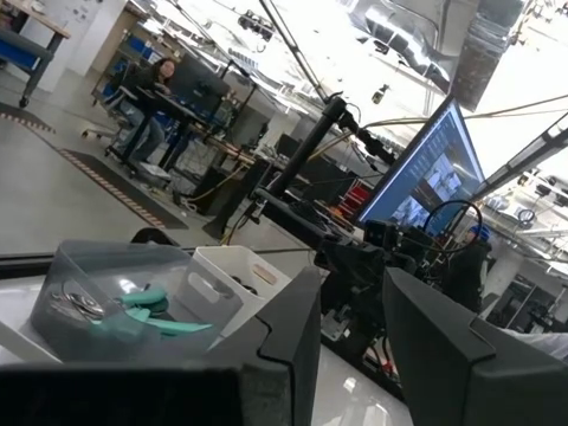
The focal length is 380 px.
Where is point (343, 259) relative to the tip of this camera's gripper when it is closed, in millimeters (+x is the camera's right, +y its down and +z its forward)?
(74, 53, 487)

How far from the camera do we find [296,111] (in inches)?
190.88

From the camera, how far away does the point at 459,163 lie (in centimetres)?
119.9

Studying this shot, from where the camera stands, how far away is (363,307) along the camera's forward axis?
0.738 m

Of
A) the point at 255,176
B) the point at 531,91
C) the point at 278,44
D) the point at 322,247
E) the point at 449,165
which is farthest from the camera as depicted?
the point at 278,44

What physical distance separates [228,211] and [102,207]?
139.1 centimetres

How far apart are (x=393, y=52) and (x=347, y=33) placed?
58.1cm

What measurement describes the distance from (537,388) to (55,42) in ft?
17.598

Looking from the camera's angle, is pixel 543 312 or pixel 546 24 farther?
pixel 543 312

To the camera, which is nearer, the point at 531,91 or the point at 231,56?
the point at 531,91

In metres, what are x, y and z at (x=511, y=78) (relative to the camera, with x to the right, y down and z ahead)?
(1.986, -1.175, 3.164)

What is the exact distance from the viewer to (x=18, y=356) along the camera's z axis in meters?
0.257

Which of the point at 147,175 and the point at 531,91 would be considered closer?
the point at 531,91

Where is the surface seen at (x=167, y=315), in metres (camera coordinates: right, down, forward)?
(-0.151, 0.134, 0.515)

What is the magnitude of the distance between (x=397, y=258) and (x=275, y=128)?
447.2 centimetres

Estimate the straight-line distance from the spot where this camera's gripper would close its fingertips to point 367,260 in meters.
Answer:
0.494

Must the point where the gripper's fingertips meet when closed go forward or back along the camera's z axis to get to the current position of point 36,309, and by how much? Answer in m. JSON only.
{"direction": "forward", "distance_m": 0.280}

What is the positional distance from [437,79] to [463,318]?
162.78 inches

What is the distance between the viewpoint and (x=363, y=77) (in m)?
4.414

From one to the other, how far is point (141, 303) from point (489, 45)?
3.033m

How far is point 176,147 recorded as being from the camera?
184.35 inches

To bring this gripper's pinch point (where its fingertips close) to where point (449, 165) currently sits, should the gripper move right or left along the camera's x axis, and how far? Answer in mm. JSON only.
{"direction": "right", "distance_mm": 495}

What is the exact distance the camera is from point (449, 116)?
1010 millimetres

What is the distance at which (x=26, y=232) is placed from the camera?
2.266 m

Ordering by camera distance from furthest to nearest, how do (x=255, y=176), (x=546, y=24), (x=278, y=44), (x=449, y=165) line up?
1. (x=278, y=44)
2. (x=255, y=176)
3. (x=546, y=24)
4. (x=449, y=165)

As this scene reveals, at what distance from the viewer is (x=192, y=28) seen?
17.207 ft

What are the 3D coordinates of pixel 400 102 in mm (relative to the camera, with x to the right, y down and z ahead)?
(1338, -1268, 4292)
